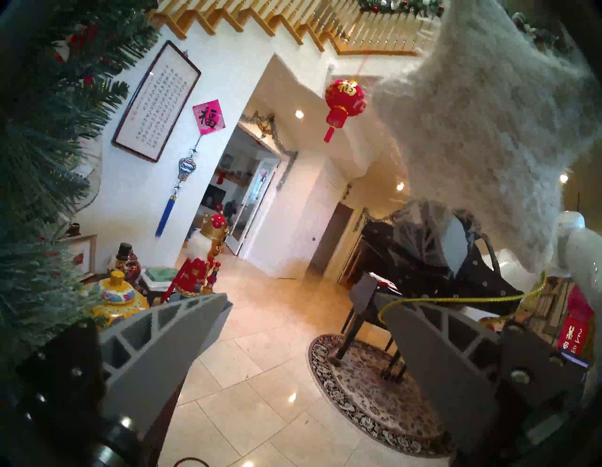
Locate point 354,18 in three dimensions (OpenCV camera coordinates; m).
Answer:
(0.663, -2.630, 2.350)

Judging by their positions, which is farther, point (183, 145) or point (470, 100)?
point (183, 145)

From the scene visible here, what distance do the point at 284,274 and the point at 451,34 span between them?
14.138 ft

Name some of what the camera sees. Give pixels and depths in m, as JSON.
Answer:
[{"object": "star", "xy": [488, 130], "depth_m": 0.070}]

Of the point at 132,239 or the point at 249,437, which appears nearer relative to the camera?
the point at 249,437

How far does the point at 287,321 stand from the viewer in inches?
105.02

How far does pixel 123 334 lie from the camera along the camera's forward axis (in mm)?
62

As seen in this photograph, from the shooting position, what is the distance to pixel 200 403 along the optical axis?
3.668ft

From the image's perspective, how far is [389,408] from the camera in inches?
69.61

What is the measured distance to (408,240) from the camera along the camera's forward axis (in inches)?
5.99

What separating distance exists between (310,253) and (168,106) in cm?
378.8

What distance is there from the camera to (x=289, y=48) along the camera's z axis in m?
1.84

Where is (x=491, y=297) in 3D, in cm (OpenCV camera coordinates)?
(14.6, 4.8, 15.5)

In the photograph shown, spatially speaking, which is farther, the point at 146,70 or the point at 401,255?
the point at 146,70

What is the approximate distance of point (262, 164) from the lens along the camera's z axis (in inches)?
170.69

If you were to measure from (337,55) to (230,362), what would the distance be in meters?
3.11

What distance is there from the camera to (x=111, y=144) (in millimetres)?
1141

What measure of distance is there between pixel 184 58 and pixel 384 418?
9.742ft
